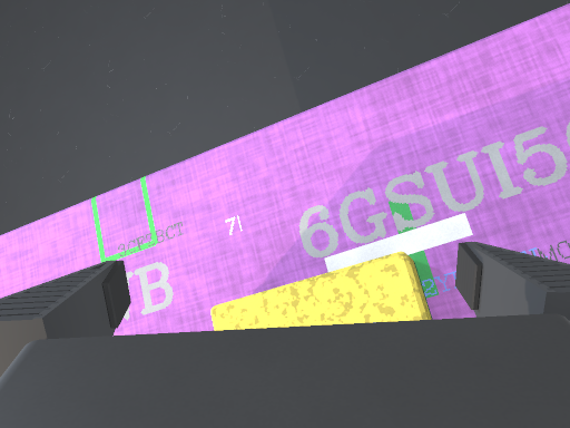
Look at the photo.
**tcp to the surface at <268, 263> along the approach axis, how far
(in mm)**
108

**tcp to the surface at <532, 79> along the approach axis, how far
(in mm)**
112

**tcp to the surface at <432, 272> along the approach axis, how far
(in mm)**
78

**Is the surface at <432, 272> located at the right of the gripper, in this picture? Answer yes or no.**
Yes

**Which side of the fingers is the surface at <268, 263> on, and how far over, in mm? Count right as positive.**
-10

